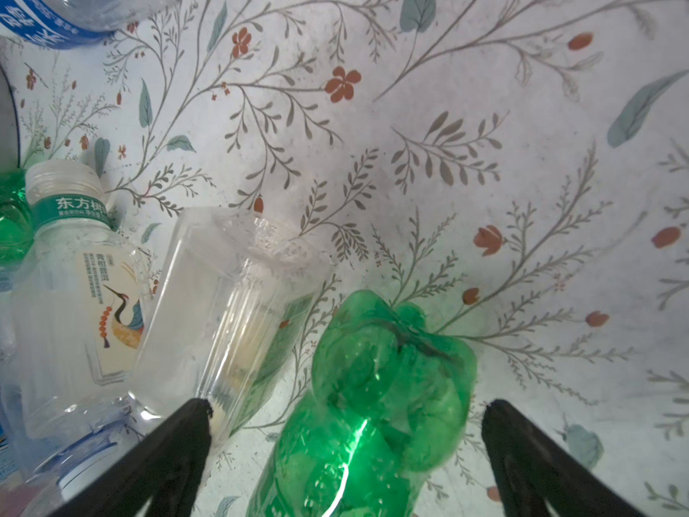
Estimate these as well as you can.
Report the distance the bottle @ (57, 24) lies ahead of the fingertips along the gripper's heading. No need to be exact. about 0.17 m
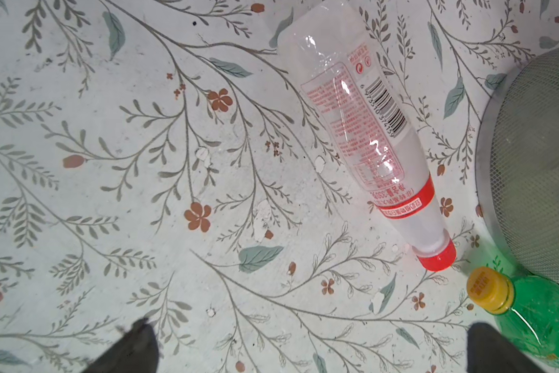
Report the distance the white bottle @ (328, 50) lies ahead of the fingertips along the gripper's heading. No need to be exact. about 0.13 m
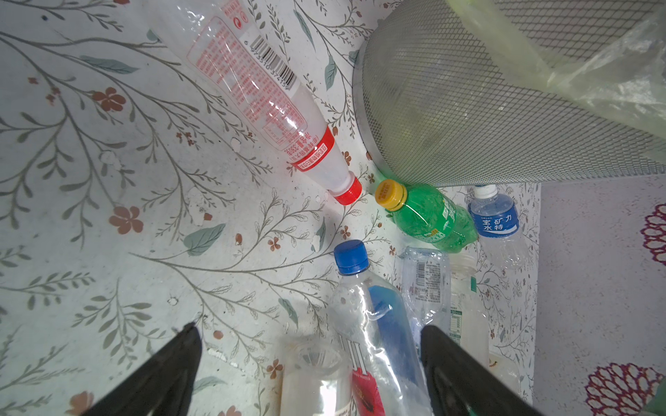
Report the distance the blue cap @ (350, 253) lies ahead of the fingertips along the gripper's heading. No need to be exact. about 0.11 m
